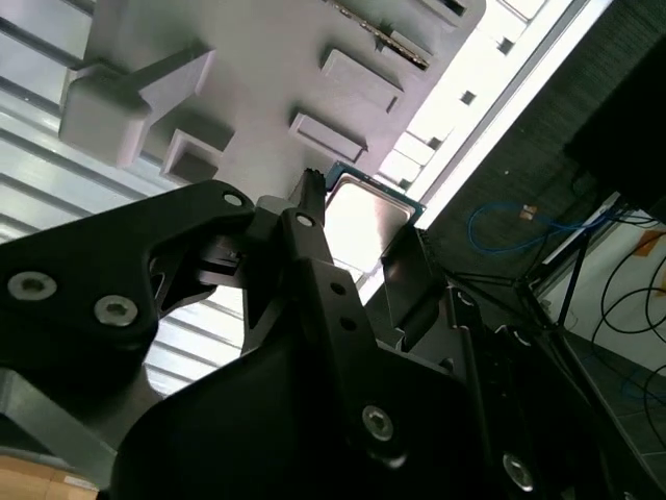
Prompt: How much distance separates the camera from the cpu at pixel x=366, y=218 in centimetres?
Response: 15.3 cm, roughly.

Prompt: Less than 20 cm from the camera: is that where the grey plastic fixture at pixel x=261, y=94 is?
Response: No.

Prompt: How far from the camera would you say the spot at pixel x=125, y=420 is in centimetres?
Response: Its depth is about 6.1 cm.

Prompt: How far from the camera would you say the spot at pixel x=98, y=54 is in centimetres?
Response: I'd say 27.7 cm.

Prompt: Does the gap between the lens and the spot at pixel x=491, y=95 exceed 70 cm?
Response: No.

